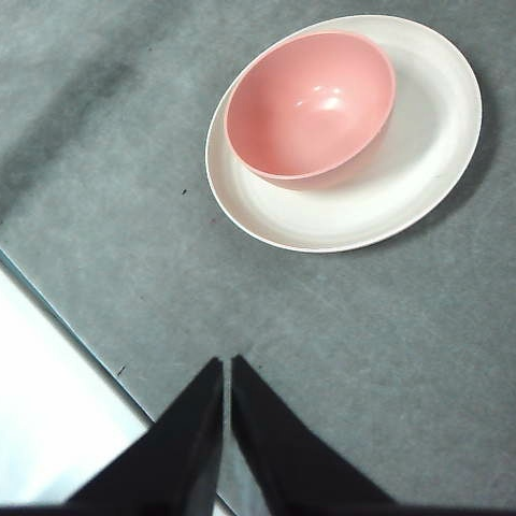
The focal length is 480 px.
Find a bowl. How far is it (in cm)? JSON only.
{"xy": [310, 102], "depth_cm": 38.7}
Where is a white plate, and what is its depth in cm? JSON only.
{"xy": [407, 169], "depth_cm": 35.0}
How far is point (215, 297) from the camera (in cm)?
37.2
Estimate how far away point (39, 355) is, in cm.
41.6
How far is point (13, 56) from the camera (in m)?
0.590
